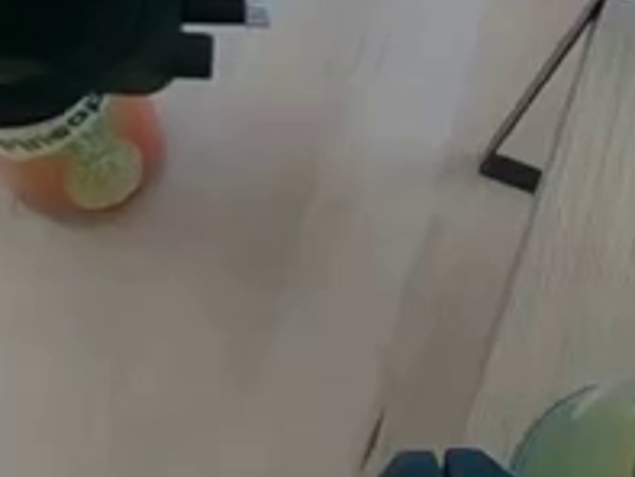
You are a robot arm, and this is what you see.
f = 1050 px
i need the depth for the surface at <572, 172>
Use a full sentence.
From the lens, the surface at <572, 172> is about 0.287 meters away.
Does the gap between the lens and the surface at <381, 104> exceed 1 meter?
no
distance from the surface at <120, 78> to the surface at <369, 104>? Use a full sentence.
As the crow flies, the surface at <120, 78> to the surface at <369, 104> is 0.225 meters.
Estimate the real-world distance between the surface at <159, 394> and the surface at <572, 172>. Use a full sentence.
A straight line from the surface at <159, 394> to the surface at <572, 172> would be 0.195 meters long.
